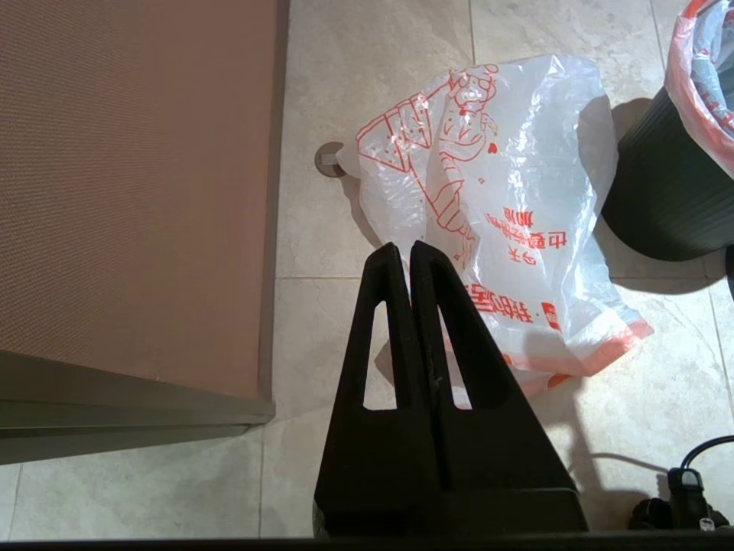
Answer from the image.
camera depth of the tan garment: Tan garment not found.
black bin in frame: Y.
